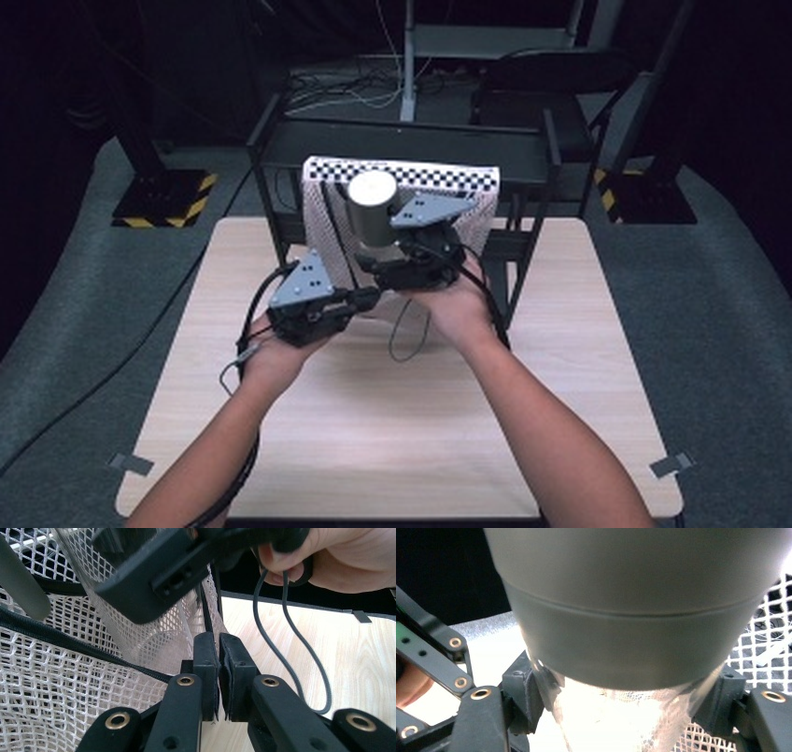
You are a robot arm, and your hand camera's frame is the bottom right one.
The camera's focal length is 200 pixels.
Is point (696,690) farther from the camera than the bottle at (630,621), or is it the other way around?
Point (696,690)
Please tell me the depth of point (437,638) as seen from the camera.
113 mm
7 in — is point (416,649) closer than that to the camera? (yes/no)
Yes
